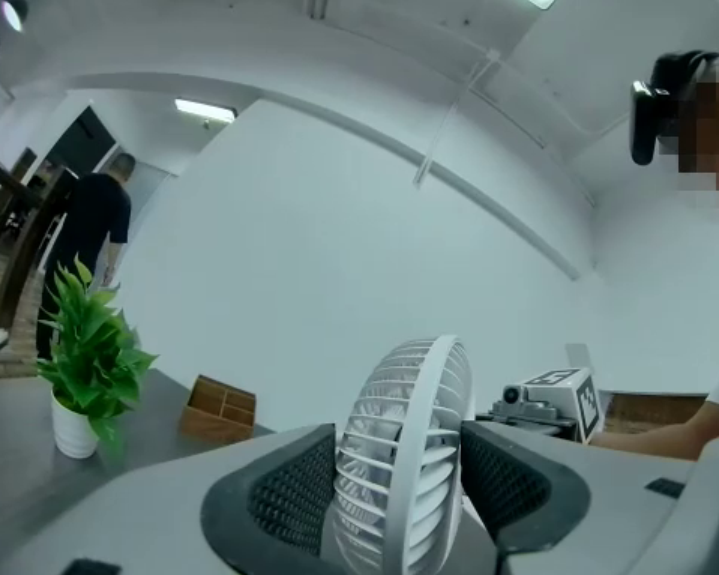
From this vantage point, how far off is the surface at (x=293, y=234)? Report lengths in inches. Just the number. 36.5
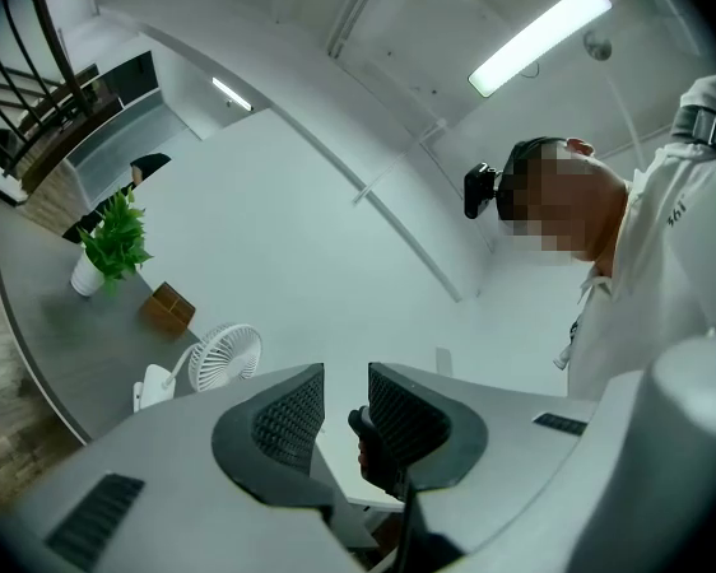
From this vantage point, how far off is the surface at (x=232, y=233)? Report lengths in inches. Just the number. 35.7
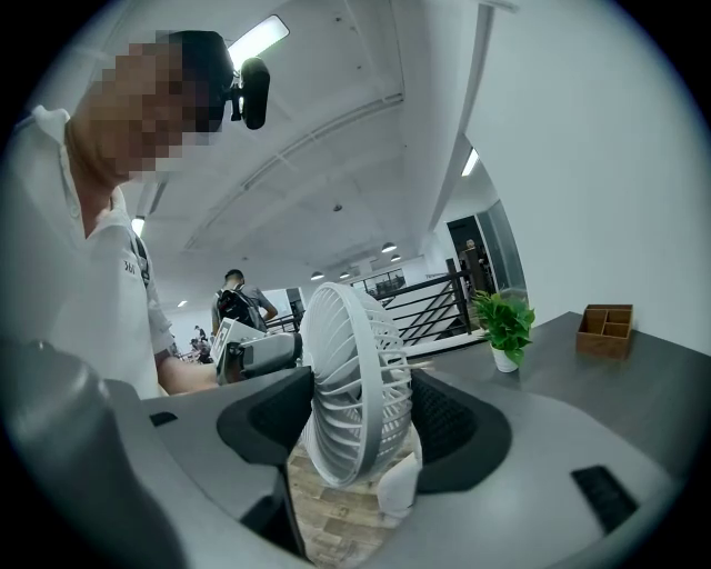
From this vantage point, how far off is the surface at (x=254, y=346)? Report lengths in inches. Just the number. 6.0
